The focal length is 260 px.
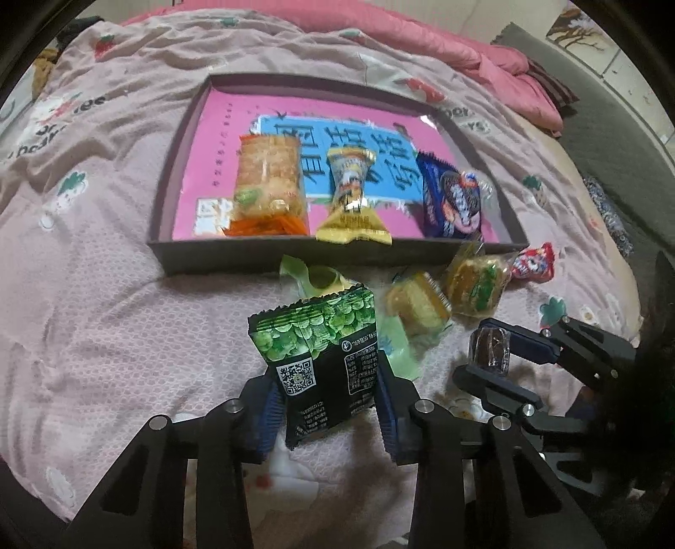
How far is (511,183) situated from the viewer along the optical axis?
28.5 cm

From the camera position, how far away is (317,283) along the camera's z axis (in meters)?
0.137

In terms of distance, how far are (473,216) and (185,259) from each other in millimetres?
203

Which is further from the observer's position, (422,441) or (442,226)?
(442,226)

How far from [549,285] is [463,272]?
15.1cm

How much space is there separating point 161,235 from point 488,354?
0.637 feet

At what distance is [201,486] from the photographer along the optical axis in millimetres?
44

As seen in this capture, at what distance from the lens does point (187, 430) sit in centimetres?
6.6

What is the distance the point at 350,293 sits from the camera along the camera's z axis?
10.3 cm

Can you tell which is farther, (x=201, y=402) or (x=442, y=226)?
(x=442, y=226)

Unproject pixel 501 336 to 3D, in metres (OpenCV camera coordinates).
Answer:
(0.099, 0.028, 0.127)

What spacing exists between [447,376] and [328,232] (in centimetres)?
12.1

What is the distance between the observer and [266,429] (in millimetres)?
73

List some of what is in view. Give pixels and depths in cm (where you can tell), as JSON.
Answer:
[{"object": "pink quilt", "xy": [464, 55]}, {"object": "orange cracker pack", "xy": [268, 186], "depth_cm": 14.2}, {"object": "black-and-green pea snack packet", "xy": [322, 350], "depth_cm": 9.2}, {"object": "shallow dark tray", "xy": [236, 253], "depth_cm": 12.8}, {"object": "clear-wrapped yellow cake", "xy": [417, 304]}, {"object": "pink quilted bedspread", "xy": [126, 329], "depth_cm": 10.8}]

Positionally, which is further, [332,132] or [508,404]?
[332,132]

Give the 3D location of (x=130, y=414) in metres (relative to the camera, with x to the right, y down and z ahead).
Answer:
(-0.105, 0.065, 0.094)

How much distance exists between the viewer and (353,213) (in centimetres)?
13.4

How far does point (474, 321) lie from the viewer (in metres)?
0.180
